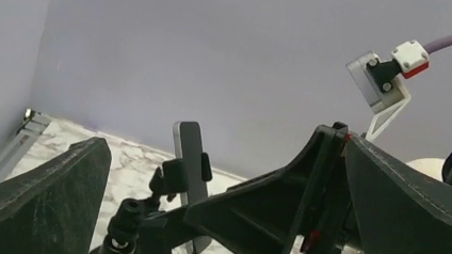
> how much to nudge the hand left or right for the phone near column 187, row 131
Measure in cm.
left 6 cm
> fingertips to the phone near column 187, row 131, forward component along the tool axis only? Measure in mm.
189 mm
